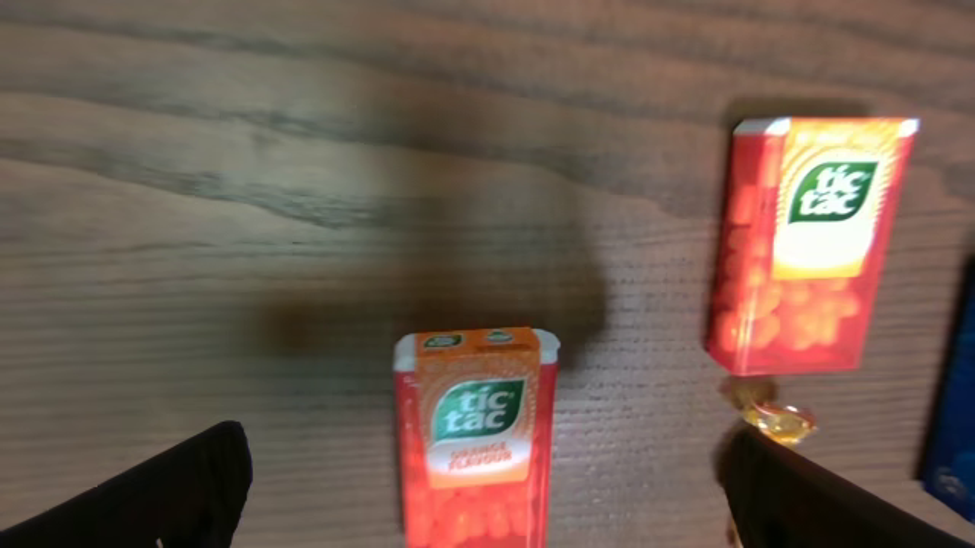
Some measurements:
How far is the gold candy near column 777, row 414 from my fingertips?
0.095 meters
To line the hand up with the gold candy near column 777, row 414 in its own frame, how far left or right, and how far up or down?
right by 0.083 meters, down by 0.023 meters
